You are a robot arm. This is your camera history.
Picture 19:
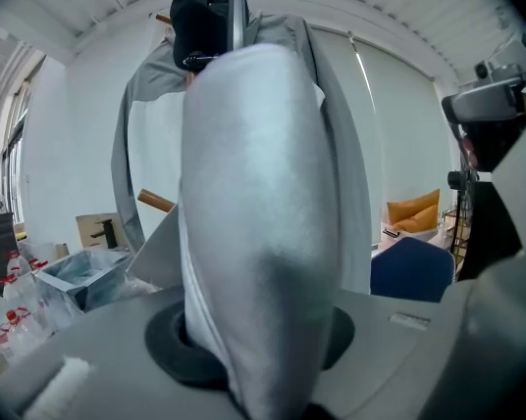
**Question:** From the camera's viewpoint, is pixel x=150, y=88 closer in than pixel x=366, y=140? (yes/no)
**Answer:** Yes

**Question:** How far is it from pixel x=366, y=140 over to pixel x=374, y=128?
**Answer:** Roughly 17.1 cm

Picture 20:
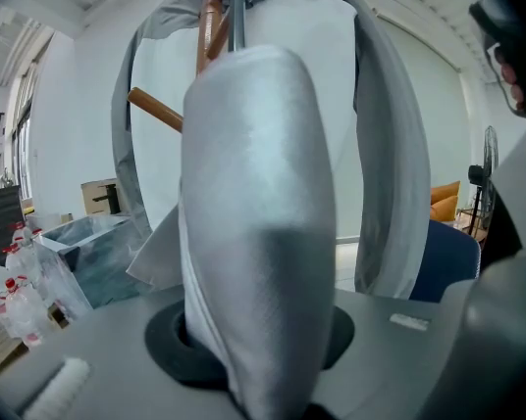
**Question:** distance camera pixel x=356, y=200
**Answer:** Roughly 95.3 cm

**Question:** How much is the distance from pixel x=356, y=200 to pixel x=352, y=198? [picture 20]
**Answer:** Roughly 3.2 cm

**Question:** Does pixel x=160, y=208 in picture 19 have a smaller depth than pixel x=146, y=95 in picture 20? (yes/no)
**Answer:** No

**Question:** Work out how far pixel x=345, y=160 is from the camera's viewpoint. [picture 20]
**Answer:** Roughly 88.5 cm

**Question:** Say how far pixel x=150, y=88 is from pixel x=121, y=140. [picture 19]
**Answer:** Roughly 15.5 cm

